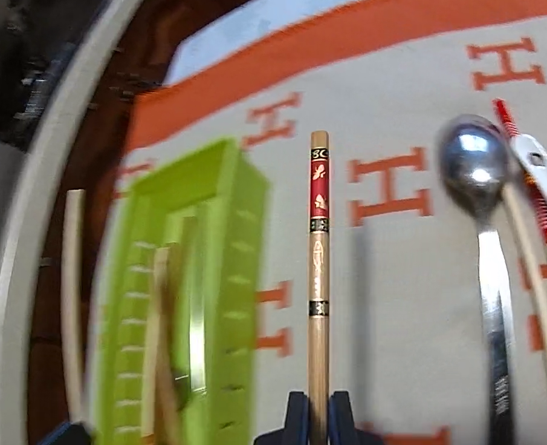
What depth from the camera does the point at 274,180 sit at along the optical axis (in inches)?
10.05

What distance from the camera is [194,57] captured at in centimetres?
43.7

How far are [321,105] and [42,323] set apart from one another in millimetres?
386

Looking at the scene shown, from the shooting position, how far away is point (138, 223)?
0.287 meters

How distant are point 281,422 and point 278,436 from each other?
0.110 meters

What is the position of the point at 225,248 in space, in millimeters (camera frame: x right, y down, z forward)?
(-27, 14, 203)

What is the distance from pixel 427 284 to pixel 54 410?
0.434 metres

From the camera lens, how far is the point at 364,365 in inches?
6.71

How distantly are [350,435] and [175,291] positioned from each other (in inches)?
8.27

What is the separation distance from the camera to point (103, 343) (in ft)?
0.787

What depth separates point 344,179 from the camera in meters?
0.221

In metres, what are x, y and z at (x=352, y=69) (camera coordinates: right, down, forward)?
(0.054, -0.116, 0.256)

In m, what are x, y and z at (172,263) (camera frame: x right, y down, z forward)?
(-0.080, 0.030, 0.286)

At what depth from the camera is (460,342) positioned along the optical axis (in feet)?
0.484

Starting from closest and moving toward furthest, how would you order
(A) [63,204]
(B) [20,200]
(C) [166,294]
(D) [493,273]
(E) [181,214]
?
(D) [493,273]
(C) [166,294]
(E) [181,214]
(B) [20,200]
(A) [63,204]

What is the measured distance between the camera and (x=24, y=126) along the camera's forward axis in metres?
0.497

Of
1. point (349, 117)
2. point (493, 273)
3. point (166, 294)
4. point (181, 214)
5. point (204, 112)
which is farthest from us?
point (204, 112)

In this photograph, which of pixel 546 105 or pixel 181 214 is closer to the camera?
pixel 546 105

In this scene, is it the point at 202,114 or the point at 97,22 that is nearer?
the point at 202,114

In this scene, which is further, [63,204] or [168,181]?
[63,204]

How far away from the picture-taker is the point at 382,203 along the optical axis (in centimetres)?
20.0

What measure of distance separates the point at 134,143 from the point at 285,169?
23.1 cm

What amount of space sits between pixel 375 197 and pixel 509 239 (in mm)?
79
